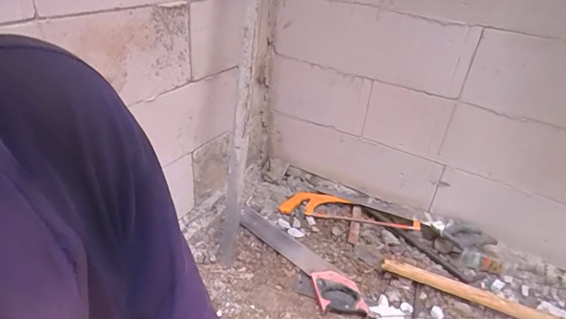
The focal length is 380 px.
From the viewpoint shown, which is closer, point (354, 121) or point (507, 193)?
point (507, 193)

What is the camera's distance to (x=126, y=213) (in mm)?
228

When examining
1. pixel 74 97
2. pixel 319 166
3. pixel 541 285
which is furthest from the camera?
pixel 319 166

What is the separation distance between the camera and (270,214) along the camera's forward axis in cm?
124.3

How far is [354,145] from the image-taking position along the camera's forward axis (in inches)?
48.72

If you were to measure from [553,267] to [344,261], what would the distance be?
0.584 m

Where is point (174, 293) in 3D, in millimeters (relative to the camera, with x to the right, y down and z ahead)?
(-79, 98, 277)

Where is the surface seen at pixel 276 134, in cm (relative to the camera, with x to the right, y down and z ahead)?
(-2.3, -9.0, 136.6)

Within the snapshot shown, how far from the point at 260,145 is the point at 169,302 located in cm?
111.0

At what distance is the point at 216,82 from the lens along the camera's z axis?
1064 millimetres

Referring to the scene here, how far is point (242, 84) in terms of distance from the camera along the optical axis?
0.909 metres

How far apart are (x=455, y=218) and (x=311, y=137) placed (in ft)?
1.696

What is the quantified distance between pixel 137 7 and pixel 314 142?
72.0 cm

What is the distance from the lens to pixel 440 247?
1126 millimetres

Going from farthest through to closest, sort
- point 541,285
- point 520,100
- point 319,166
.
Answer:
point 319,166 → point 541,285 → point 520,100

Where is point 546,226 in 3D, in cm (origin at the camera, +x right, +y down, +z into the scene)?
(71.9, 18.4, 103.5)

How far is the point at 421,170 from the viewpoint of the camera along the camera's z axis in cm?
116.1

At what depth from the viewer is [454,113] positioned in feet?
3.460

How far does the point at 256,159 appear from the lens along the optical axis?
4.535 feet

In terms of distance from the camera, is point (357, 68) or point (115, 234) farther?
point (357, 68)

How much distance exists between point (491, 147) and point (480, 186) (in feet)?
0.398

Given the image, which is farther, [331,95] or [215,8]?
[331,95]

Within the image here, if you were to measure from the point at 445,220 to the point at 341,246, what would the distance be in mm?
324
